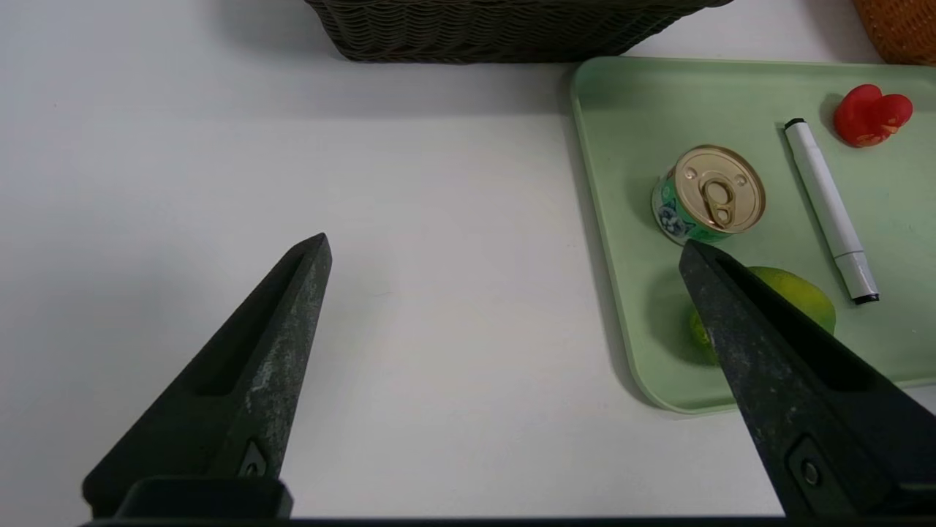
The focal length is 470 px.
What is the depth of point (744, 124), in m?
0.382
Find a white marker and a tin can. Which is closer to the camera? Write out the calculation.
White marker: at (839, 233), depth ≈ 34.2 cm
Tin can: at (706, 200), depth ≈ 30.6 cm
Comparison: 30.6 < 34.2
Closer to the camera: tin can
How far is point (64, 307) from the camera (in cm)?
25.6
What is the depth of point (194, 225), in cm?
28.3
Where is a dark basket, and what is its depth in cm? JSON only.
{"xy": [382, 30], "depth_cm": 30.3}
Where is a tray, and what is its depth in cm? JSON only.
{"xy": [658, 107], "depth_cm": 37.2}
